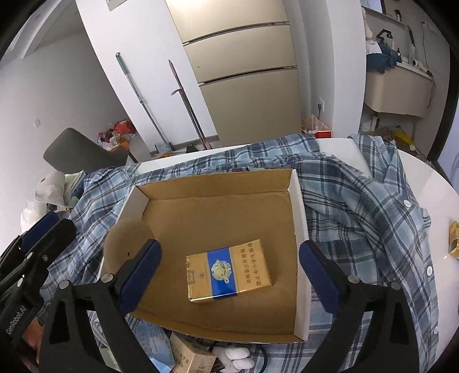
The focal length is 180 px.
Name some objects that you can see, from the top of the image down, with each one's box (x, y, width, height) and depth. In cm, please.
1. mop: [116, 53, 59, 101], 172.0 cm
2. mop: [169, 60, 43, 90], 135.6 cm
3. red plastic bag: [114, 120, 22, 15], 236.9 cm
4. open cardboard box: [100, 169, 211, 174], 24.1 cm
5. gold cigarette pack: [186, 240, 86, 63], 16.3 cm

